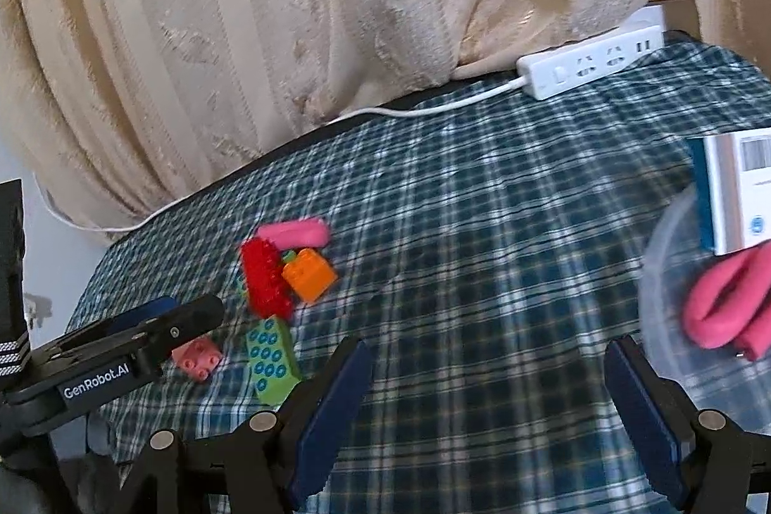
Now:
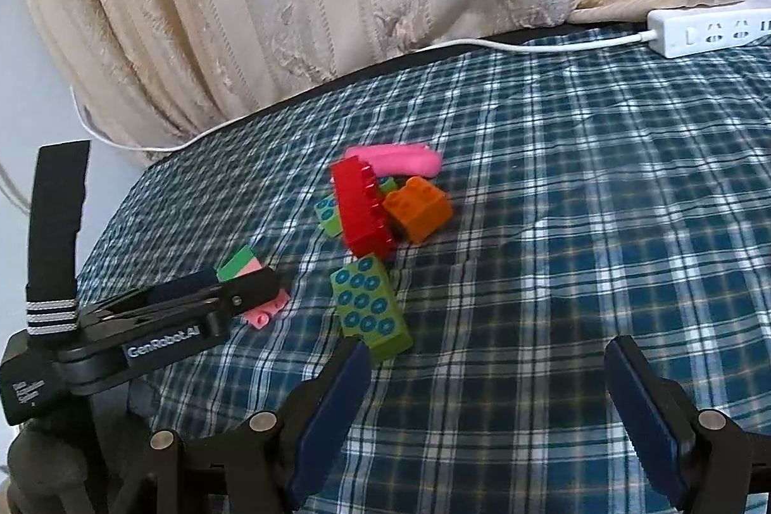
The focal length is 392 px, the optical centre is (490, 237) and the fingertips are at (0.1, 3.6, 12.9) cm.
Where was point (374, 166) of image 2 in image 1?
[275, 243]
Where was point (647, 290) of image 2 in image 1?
[477, 325]
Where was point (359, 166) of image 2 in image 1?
[261, 245]
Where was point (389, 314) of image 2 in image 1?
[283, 361]
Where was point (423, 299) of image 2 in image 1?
[312, 348]
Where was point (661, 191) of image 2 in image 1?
[503, 235]
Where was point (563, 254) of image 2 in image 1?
[413, 302]
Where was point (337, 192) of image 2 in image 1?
[246, 267]
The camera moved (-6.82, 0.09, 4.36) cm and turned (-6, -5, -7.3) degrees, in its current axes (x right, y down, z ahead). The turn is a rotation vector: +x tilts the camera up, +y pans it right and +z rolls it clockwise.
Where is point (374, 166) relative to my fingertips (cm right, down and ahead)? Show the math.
In image 1: (275, 243)
Lens distortion: too large to triangulate
Depth by eye ≈ 26.1 cm
Right of the camera ≈ -8.0 cm
Down from the camera ≈ -5.0 cm
From the fingertips = (right, down, depth) - fingertips = (-8.0, -5.0, 26.1) - (0.1, 3.6, 12.9) = (-8.1, -8.6, 13.2) cm
If I closed now, would that point be between the fingertips? no
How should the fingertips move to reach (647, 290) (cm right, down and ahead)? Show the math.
In image 1: (477, 325)
Lens distortion: too large to triangulate
Depth by eye ≈ 17.6 cm
Right of the camera ≈ 7.5 cm
Down from the camera ≈ 2.5 cm
From the fingertips = (right, down, depth) - fingertips = (7.5, 2.5, 17.6) - (0.1, 3.6, 12.9) = (7.4, -1.1, 4.7) cm
If I closed now, would that point be between the fingertips? no
